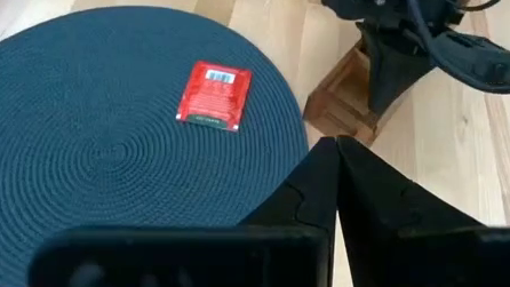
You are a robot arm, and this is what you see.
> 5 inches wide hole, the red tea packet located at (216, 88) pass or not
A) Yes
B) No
A
